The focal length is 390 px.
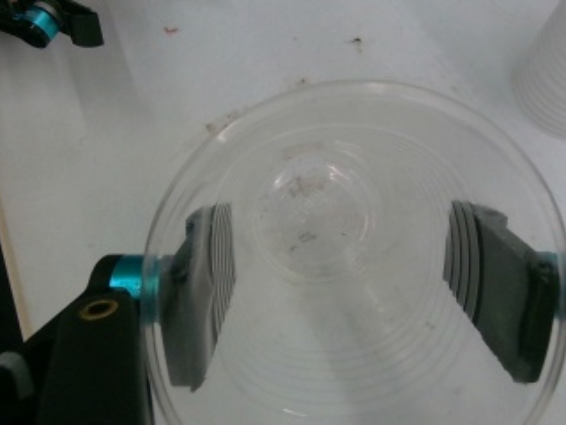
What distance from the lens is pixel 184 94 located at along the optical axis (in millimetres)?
268

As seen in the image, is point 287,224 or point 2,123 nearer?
point 287,224

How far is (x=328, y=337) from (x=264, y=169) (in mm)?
106

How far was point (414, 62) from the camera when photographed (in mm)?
256

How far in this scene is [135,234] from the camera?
0.775 ft

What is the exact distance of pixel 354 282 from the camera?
0.212 metres

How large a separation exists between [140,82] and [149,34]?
0.043m

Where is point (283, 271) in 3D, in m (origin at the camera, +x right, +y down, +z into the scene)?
(0.001, 0.033, 0.218)

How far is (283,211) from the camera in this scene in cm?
23.0

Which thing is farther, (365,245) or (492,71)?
(492,71)

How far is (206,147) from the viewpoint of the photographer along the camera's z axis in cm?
24.6

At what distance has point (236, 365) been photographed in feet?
0.673

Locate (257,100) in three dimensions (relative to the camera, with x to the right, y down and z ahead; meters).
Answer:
(-0.017, -0.076, 0.260)

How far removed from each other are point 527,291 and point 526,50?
0.244 metres

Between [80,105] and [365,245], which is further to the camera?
[80,105]

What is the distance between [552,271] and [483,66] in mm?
225

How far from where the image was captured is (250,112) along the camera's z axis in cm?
25.3
